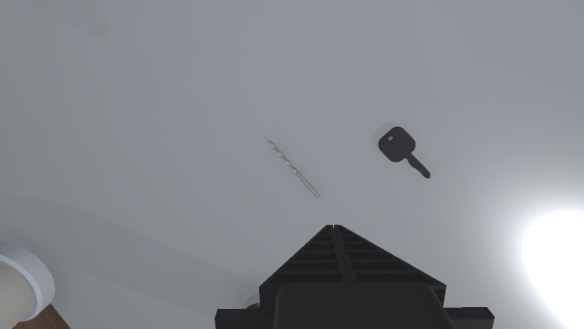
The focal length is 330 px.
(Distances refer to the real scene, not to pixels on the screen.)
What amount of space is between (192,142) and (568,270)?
13.44 inches

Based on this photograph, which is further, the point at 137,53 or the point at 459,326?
the point at 137,53

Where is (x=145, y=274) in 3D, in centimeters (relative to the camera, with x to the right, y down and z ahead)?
(-15.1, 11.3, 33.7)

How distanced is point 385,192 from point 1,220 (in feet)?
1.251

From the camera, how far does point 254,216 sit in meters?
0.299

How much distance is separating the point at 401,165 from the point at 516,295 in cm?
16.7

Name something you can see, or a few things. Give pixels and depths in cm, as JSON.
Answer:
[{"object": "key", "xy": [401, 149], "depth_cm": 25.8}]

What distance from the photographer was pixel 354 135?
26.3 cm

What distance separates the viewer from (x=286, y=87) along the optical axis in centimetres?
25.5

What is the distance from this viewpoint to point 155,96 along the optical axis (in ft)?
0.885

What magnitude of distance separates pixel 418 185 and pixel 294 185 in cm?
10.4

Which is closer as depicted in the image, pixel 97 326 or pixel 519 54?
pixel 519 54

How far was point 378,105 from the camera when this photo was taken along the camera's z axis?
25.2cm

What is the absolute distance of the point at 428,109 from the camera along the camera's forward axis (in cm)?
24.9

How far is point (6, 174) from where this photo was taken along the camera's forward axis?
0.313m

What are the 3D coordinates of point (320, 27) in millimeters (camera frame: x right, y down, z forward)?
(21, -99, 238)

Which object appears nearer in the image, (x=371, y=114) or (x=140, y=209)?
(x=371, y=114)

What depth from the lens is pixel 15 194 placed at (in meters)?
0.320
